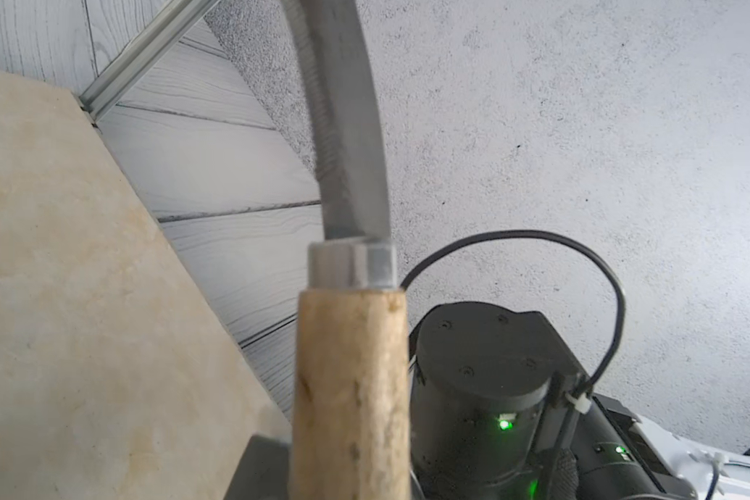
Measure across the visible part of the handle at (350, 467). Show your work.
True span ≈ 1.8 cm
Edge pixels: (290, 467), (409, 467)
Apparent span = 409 - 290 = 119 px
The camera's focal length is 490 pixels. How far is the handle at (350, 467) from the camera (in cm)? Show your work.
Depth = focal length · true span / apparent span = 490 · 1.8 / 119 = 7.4 cm
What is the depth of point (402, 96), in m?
0.675
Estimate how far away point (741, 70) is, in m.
0.579
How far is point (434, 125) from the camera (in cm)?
66.9
